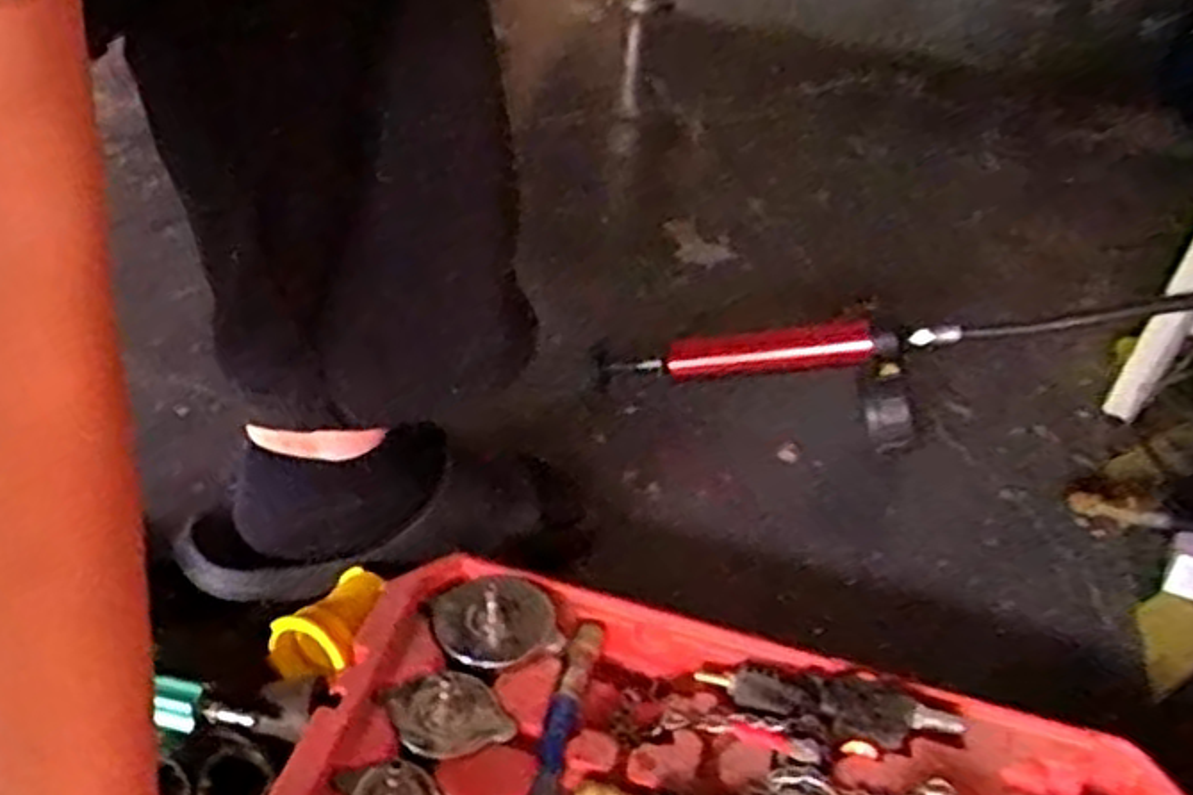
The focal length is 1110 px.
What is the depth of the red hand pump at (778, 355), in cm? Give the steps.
Edges: (595, 360), (911, 395)
True span ≈ 25.4 cm
Span in the image = √((911 - 595)² + (395 - 360)²) = 318 px
Distance from the camera = focal length · true span / span in the image = 1110 · 25.4 / 318 = 88.7 cm
